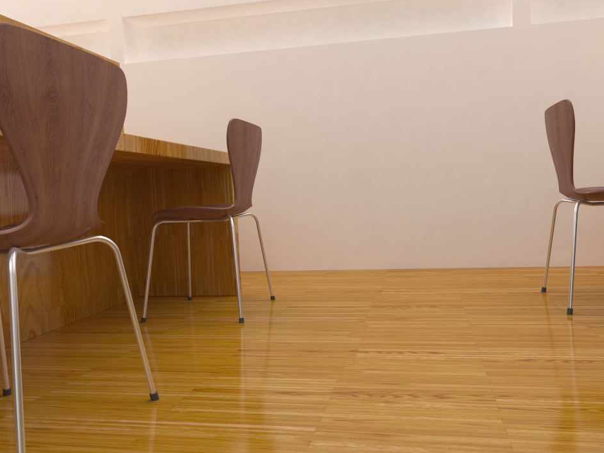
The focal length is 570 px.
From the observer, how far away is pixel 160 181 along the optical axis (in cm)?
247

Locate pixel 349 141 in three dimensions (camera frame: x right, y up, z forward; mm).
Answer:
(255, 452, 3052)

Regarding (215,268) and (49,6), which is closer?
(215,268)

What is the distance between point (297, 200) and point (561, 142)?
152 centimetres

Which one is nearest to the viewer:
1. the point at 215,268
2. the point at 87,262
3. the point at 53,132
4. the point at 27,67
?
the point at 27,67

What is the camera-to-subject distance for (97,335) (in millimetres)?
1823

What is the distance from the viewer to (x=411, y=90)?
9.74 ft

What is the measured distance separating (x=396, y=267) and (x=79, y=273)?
163 centimetres

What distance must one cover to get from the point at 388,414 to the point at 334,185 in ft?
6.87

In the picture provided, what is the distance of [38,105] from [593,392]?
3.77 ft

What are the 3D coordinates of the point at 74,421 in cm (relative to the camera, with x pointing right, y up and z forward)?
(-44, -38, 111)

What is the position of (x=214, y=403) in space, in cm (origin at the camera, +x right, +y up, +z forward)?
(-18, -36, 118)

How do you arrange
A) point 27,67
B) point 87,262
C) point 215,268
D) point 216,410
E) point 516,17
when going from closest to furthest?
point 27,67
point 216,410
point 87,262
point 215,268
point 516,17

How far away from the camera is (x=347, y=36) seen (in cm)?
323

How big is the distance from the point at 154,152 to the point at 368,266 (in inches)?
64.4

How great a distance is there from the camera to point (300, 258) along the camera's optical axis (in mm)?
3149

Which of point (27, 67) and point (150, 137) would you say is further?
point (150, 137)

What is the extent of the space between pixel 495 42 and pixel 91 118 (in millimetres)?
2399

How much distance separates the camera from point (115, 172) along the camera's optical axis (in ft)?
7.72

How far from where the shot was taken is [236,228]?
244 cm

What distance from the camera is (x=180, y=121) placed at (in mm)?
3243

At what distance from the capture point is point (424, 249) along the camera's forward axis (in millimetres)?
3004

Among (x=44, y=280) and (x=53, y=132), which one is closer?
(x=53, y=132)
